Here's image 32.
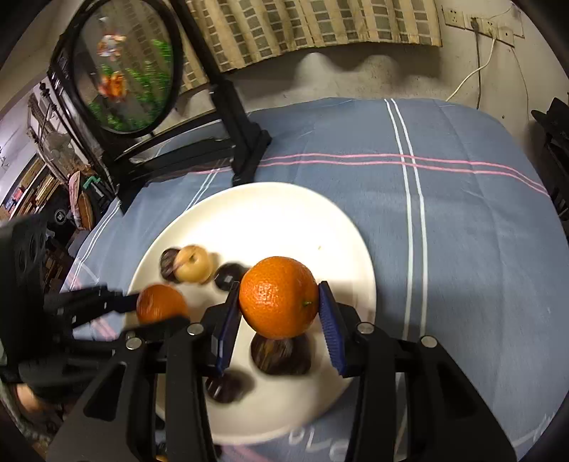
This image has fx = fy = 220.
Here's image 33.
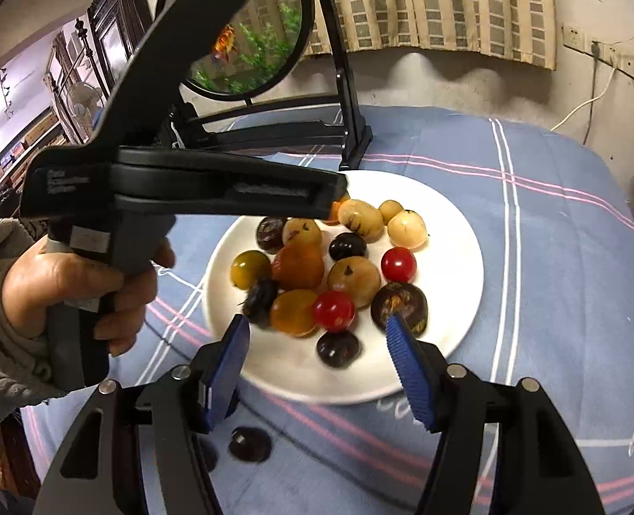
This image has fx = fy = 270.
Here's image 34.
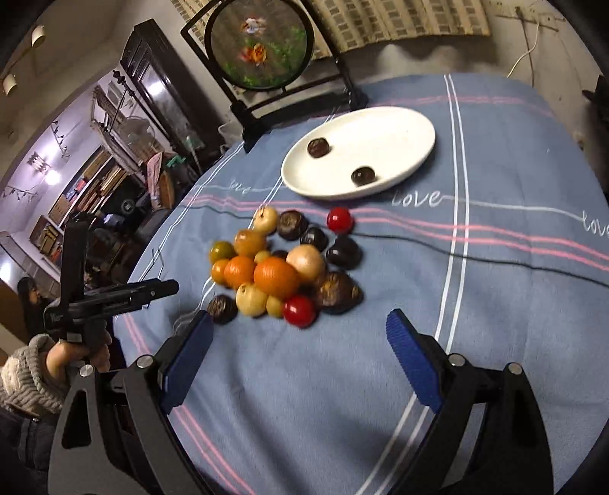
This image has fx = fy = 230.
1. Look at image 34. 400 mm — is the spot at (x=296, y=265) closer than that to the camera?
yes
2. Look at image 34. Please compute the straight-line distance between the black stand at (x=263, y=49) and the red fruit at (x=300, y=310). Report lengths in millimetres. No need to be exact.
approx. 583 mm
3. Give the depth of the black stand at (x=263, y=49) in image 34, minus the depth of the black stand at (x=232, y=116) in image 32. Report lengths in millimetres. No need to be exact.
144 mm
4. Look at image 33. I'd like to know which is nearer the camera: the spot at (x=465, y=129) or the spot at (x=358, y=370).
the spot at (x=358, y=370)
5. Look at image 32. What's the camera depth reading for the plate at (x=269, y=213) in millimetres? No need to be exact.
approx. 233 mm
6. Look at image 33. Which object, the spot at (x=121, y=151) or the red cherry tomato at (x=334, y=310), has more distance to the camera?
the red cherry tomato at (x=334, y=310)
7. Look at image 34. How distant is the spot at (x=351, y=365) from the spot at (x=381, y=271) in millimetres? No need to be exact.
approx. 94 mm
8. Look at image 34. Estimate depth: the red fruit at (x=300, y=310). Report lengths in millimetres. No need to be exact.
approx. 213 mm
